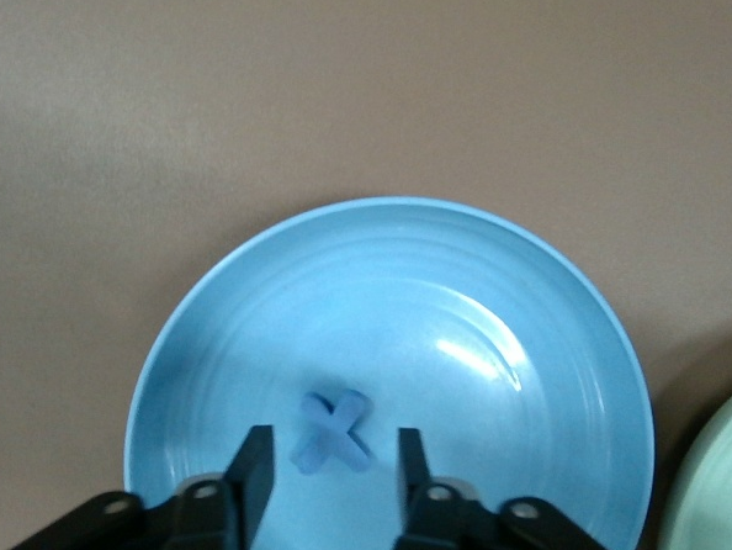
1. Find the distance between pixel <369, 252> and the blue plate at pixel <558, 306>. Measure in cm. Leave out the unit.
7.6
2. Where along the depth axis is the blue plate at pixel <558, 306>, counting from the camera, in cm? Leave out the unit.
18.4
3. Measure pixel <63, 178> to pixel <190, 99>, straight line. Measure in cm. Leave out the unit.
5.9
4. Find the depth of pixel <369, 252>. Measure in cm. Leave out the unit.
18.3
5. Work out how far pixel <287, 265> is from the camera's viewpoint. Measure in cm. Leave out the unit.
18.0
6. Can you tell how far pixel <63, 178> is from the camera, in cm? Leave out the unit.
18.7
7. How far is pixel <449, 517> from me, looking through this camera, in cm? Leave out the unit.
10.7
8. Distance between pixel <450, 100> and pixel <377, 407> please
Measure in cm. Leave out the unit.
12.8
